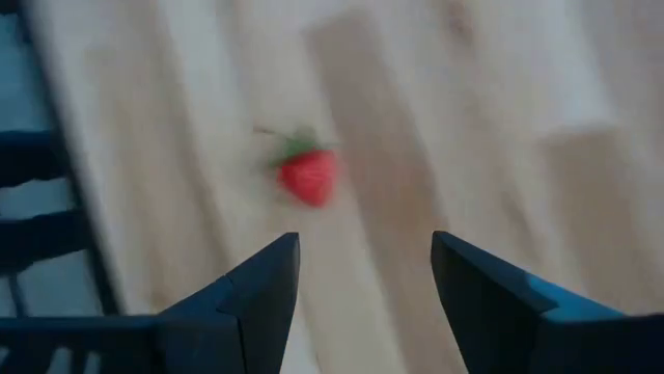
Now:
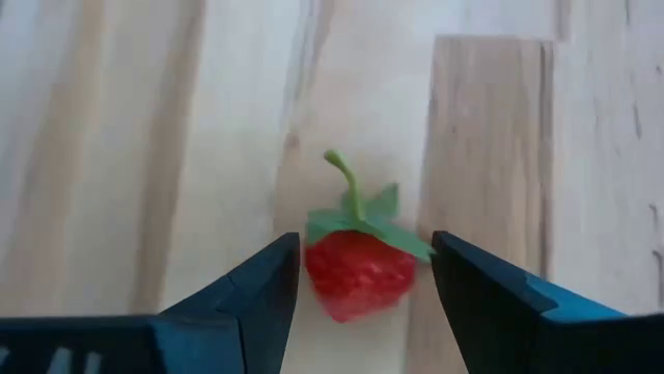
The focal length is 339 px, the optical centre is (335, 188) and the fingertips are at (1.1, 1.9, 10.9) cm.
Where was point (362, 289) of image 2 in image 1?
[317, 186]
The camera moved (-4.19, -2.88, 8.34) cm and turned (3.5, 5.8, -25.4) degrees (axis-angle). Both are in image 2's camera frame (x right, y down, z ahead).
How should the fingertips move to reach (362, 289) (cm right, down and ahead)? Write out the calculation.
In image 1: (317, 186)
Lens distortion: small
With the camera's turn undone = (317, 186) rotated by (-3.5, -5.8, 25.4) degrees = (281, 191)
Parallax in y = 191 − 289 = -98 px
Pixels from centre = 191 − 188 = 3 px
Depth = (focal length × move down − pixels from centre × move ahead) ÷ parallax = (339 × (-2.88) − 3 × 8.34) ÷ (-98) = (-976.32 − 25.02) ÷ (-98) = -1001.34 ÷ (-98) = 10.2 cm
Right of the camera = (x − centre x) × depth ÷ focal length = (362 − 335) × 10.2 ÷ 339 = 0.8 cm
Down from the camera = (y − centre y) × depth ÷ focal length = (289 − 188) × 10.2 ÷ 339 = 3.0 cm
From the fingertips = (right, down, depth) − fingertips = (0.8, 3.0, 10.2) − (1.1, 1.9, 10.9) = (-0.3, 1.1, -0.7) cm
Between the fingers? yes
